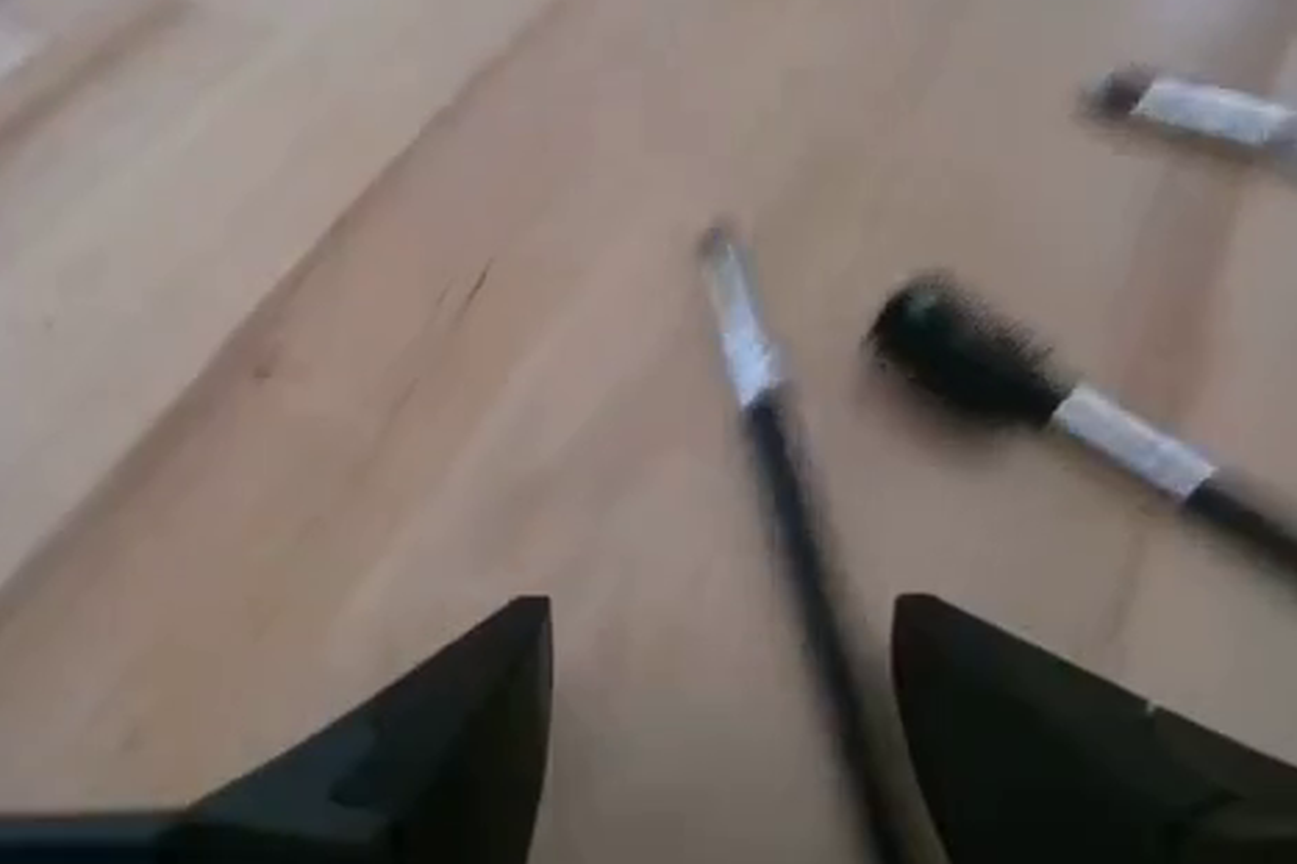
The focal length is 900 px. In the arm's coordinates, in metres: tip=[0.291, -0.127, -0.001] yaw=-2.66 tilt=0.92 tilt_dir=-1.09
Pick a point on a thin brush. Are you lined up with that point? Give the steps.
Thin brush: at (804, 545)
Where the gripper would land if lowered straight down: (722, 687)
Offset right in the picture ≈ 0.013 m
Offset up in the picture ≈ 0.020 m
Picture right, in the arm's axes = (cos(yaw), sin(yaw)) = (cos(-2.66), sin(-2.66)) = (-0.886, -0.463)
Picture up, in the arm's axes = (-sin(yaw), cos(yaw)) = (0.463, -0.886)
Move = offset right · picture right + offset up · picture up = 0.013 · (-0.886, -0.463) + 0.020 · (0.463, -0.886) = (-0.002, -0.024) m
Goal = tip + move = (0.291, -0.127) + (-0.002, -0.024) = (0.289, -0.151) m
Distance to move = √((-0.002)² + (-0.024)²) = 0.024 m
Lined up (within 0.02 m)? 0.024 ≥ 0.02, so no
